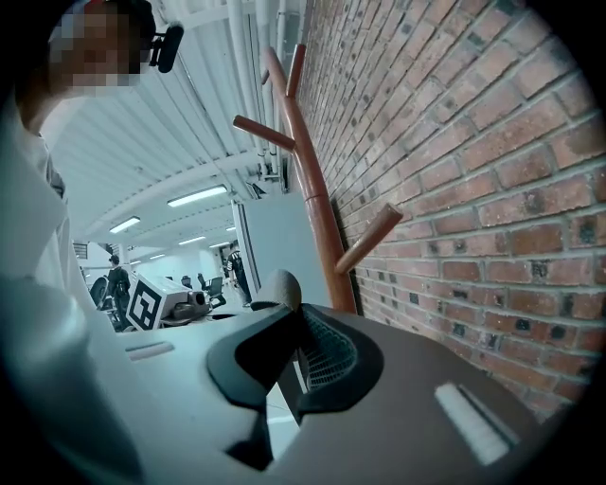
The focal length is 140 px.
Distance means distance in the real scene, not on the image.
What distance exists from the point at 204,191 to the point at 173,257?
398.0cm

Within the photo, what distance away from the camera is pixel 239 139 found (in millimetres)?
1683

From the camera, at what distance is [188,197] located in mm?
2061

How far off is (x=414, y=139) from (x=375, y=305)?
723 millimetres

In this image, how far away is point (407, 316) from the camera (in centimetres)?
43.5

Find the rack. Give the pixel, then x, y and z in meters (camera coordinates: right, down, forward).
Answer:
[317,204], at (0.016, -0.042, 0.163)

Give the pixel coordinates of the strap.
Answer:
(279, 287)

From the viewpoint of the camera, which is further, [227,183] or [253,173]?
[253,173]

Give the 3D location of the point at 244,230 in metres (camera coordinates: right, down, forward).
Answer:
(-0.307, -0.048, 0.707)

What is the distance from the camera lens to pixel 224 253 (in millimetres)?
4284

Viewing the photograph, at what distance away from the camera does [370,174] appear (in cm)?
48.2

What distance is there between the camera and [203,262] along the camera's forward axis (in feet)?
14.425

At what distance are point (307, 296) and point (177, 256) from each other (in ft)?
19.038

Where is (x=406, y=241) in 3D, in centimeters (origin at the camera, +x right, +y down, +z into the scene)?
(32.9, 0.4, 39.8)

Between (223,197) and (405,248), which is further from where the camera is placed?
(223,197)

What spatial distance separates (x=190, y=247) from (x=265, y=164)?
449.0cm

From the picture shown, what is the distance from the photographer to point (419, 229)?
13.35 inches

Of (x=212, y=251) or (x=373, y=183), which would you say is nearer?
(x=373, y=183)

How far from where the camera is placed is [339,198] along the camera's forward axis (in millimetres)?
793
